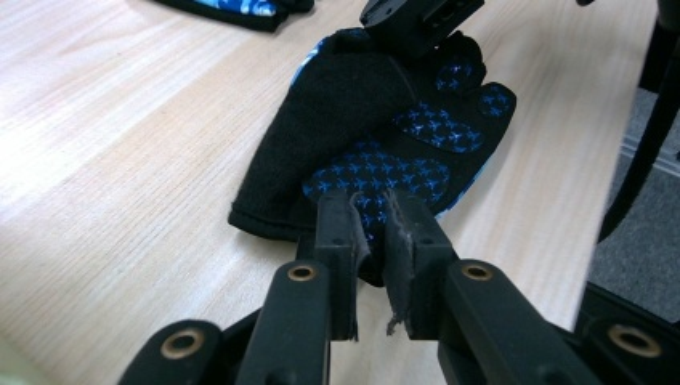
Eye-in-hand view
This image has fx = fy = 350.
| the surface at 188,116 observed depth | 15.9 centimetres. |
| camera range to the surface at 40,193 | 13.6 centimetres. |
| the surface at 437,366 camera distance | 10.9 centimetres. |
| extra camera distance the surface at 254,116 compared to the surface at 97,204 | 2.6 centimetres. |
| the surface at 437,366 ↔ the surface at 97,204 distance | 13.7 centimetres. |
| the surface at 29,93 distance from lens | 16.3 centimetres. |
